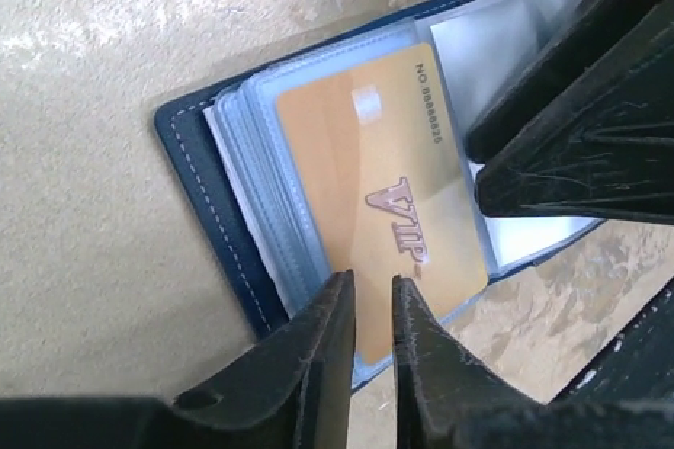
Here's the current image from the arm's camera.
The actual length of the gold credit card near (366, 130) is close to 78 mm.
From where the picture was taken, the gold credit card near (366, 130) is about 160 mm away.
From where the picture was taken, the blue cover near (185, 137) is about 140 mm away.
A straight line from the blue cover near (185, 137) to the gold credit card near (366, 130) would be 48 mm long.
